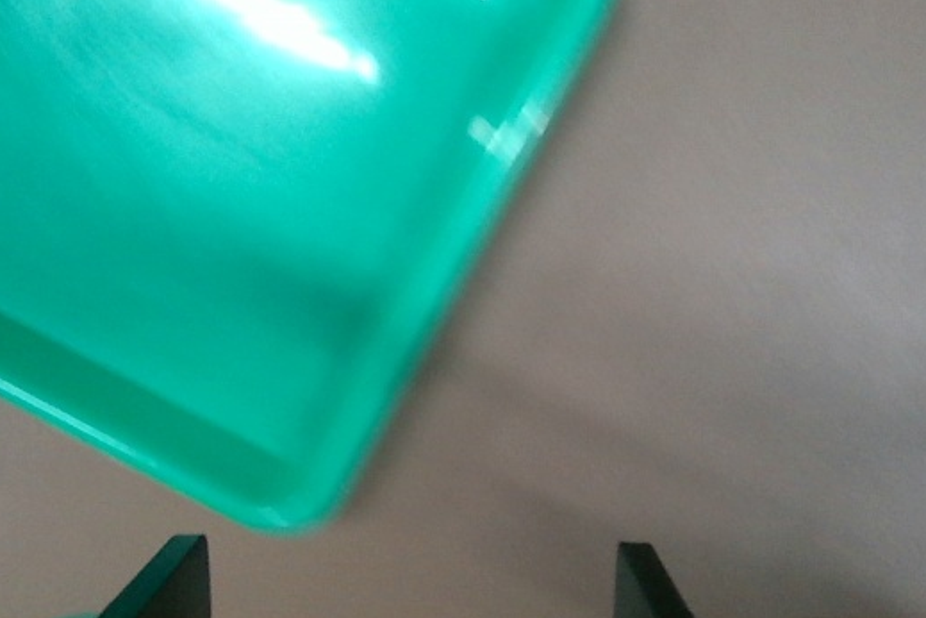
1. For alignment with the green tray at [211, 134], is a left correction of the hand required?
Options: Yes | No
Yes
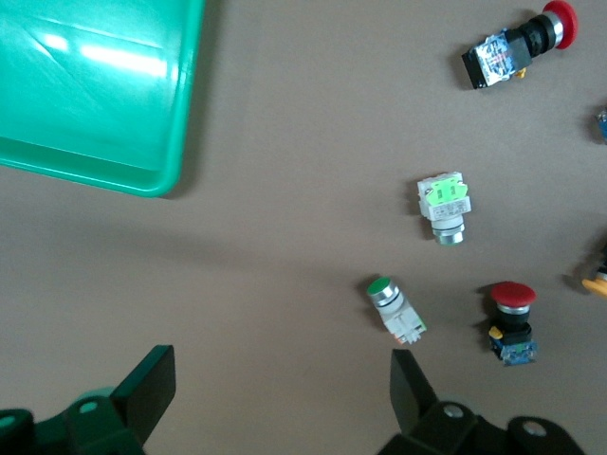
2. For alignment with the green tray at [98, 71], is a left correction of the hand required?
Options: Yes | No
Yes
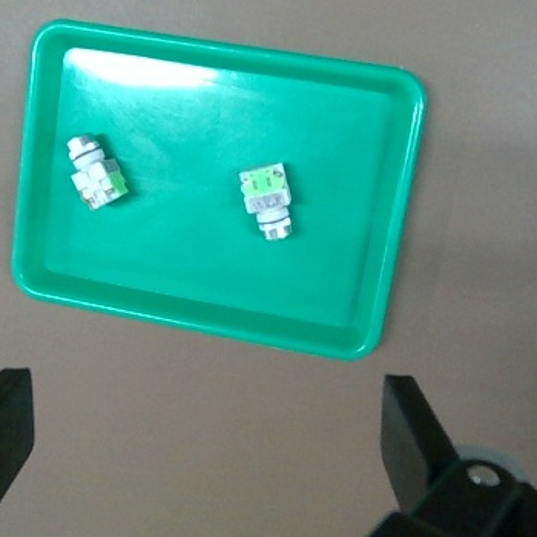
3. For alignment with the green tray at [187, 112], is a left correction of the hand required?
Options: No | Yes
Yes
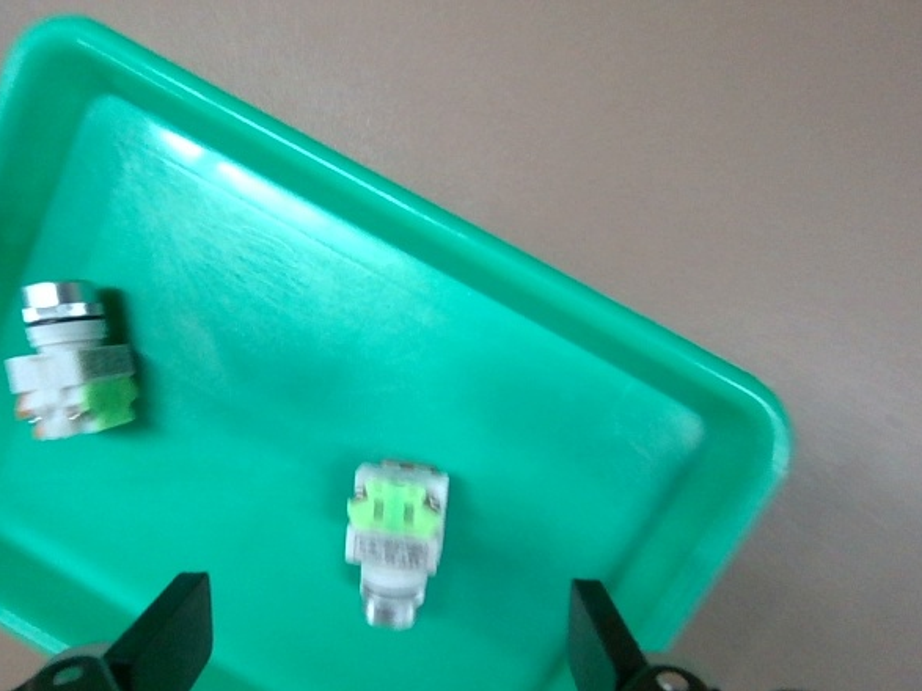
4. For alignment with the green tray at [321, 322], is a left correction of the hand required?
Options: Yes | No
Yes
